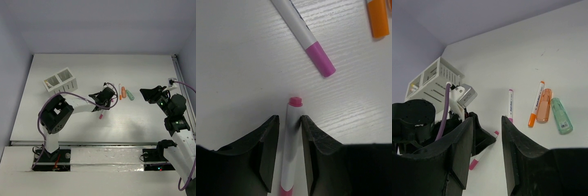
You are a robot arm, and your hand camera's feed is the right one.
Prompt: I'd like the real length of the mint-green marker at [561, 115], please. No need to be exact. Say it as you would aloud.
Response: eight centimetres

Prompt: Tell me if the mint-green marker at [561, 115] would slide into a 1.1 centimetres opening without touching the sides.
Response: no

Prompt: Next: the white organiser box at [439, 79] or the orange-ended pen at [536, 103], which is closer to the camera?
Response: the orange-ended pen

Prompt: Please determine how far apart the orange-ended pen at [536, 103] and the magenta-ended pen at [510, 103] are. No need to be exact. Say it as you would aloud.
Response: eight centimetres

